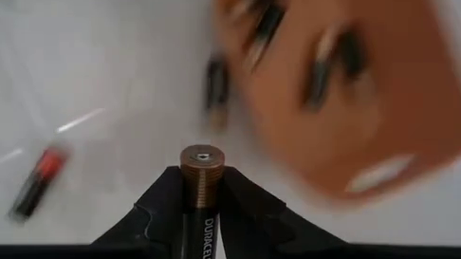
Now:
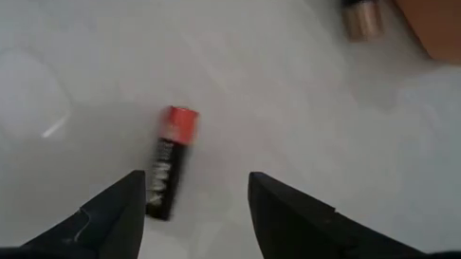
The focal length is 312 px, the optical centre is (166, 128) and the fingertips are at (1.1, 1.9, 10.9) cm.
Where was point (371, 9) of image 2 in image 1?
[218, 114]
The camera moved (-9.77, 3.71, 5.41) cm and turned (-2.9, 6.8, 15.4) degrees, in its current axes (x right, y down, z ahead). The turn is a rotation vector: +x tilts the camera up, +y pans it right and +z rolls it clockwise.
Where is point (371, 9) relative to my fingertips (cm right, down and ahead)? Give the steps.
Same point in image 1: (218, 114)
Lens distortion: small
Without the rotation = (218, 114) rotated by (2.9, -6.8, -15.4) degrees = (173, 90)
Parallax in x = 173 - 371 = -198 px
Pixels from centre = 173 - 166 = 7 px
Depth = (focal length × move right - pixels from centre × move ahead) / parallax = (312 × (-9.77) - 7 × 5.41) / (-198) = (-3048.24 - 37.87) / (-198) = -3086.11 / (-198) = 15.6 cm
Right of the camera ≈ 10.4 cm
Down from the camera ≈ -6.1 cm
From the fingertips = (right, down, depth) - fingertips = (10.4, -6.1, 15.6) - (1.1, 1.9, 10.9) = (9.3, -8.0, 4.7) cm
Between the fingers? no
